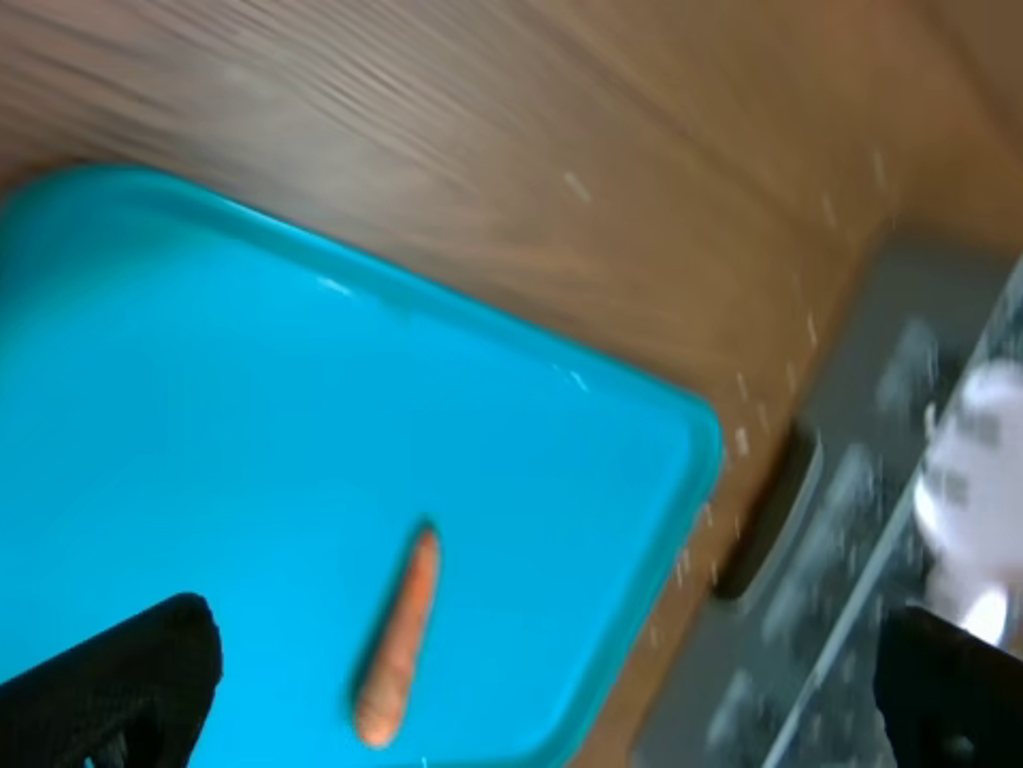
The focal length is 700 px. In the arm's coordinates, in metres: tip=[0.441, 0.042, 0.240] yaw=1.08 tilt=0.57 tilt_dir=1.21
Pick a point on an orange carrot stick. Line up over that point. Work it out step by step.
Orange carrot stick: at (384, 692)
Spot straight below the gripper: (230, 278)
Offset right in the image ≈ 0.039 m
Offset up in the image ≈ -0.228 m
Image right, in the arm's axes = (cos(yaw), sin(yaw)) = (cos(1.08), sin(1.08)) = (0.471, 0.882)
Image up, in the arm's axes = (-sin(yaw), cos(yaw)) = (-0.882, 0.471)
Move = offset right × image right + offset up × image up = 0.039 × (0.471, 0.882) + (-0.228) × (-0.882, 0.471) = (0.219, -0.073) m
New position = tip + move = (0.441, 0.042) + (0.219, -0.073) = (0.660, -0.031) m
Length of the move = √(0.219² + (-0.073)²) = 0.231 m
Lined up before the move (within 0.02 m)? 0.231 ≥ 0.02, so no
